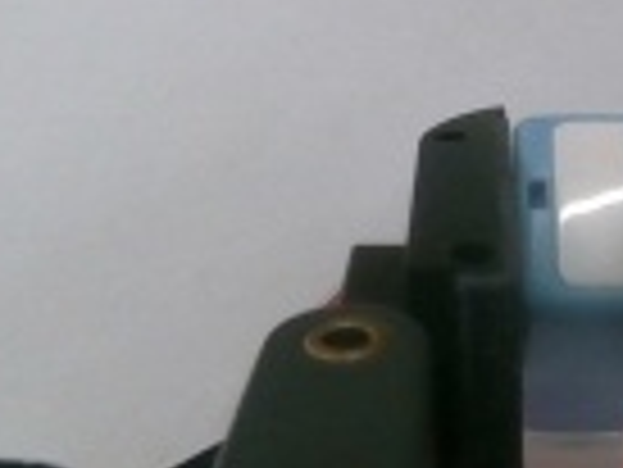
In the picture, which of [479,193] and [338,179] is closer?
[479,193]

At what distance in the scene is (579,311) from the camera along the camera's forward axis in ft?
0.301

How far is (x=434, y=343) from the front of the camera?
8.1 centimetres

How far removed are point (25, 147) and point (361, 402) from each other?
0.157 meters

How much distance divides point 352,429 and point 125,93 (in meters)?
0.162

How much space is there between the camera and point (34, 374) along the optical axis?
18.1 centimetres

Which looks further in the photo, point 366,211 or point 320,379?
point 366,211

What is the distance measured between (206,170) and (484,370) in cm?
13.0

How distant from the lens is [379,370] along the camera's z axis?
7.3cm

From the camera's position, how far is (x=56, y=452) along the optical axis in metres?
0.172

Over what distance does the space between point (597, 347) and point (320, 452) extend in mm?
42

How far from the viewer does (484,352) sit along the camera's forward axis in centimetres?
7.9

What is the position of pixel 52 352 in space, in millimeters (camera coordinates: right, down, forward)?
(-44, 21, 184)

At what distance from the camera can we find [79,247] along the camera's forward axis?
196mm

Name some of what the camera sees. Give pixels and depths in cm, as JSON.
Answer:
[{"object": "small blue-and-white stamp", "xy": [584, 379], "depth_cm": 9.9}]

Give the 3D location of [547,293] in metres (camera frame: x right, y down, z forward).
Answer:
(0.023, 0.006, 0.092)

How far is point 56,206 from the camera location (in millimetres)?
202

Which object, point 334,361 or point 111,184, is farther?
point 111,184
